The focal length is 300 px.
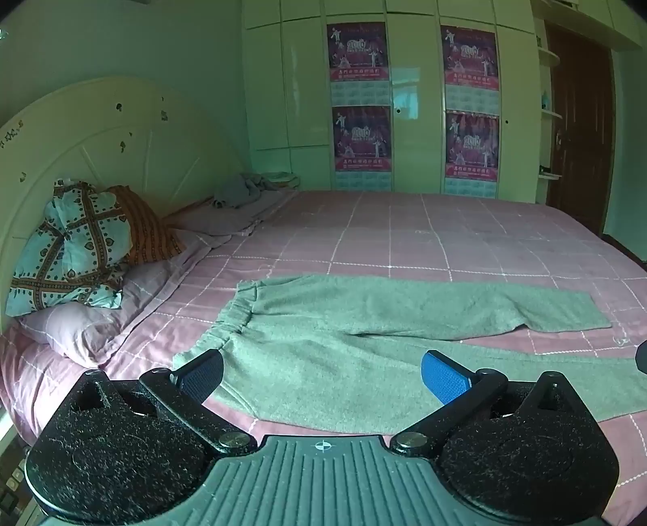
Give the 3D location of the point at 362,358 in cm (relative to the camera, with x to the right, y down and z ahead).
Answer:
(6.7, 13.1, 50.2)

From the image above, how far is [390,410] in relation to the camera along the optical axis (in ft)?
1.323

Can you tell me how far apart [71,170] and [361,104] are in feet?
5.834

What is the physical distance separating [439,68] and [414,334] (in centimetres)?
195.4

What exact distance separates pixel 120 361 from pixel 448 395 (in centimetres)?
63.9

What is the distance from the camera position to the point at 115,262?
727 mm

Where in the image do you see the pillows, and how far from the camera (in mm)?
(72, 251), 651 mm

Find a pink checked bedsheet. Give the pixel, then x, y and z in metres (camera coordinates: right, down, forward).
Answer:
(404, 230), at (0.287, -0.175, 1.036)

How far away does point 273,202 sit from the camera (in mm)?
1426

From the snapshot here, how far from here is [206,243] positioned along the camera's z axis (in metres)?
0.978

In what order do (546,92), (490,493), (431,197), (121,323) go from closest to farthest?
1. (490,493)
2. (121,323)
3. (431,197)
4. (546,92)

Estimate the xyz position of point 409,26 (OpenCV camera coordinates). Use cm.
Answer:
(57.9, -170.8, 146.1)

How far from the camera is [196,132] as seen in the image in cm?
136.9

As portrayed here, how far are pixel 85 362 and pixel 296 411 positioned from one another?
1.588ft

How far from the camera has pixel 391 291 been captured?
685mm

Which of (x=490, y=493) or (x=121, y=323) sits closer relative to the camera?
(x=490, y=493)

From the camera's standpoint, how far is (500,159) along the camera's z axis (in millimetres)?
1814

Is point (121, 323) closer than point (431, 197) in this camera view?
Yes

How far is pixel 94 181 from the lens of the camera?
2.692 feet
